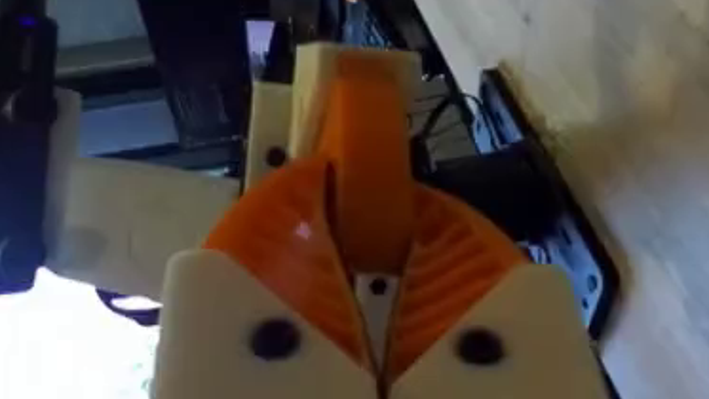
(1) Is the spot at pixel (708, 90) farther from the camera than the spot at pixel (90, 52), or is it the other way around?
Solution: the spot at pixel (90, 52)
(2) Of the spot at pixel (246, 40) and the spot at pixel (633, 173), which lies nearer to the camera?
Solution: the spot at pixel (633, 173)
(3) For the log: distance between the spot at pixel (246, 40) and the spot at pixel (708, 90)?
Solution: 1.96 m
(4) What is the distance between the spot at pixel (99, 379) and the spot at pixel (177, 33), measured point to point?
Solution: 1.81 m
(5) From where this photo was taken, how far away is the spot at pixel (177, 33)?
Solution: 2.07 m
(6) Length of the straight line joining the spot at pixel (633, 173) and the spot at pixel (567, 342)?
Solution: 0.23 m
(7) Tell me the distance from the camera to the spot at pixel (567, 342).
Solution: 0.14 m
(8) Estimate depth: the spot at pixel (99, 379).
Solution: 3.18 m
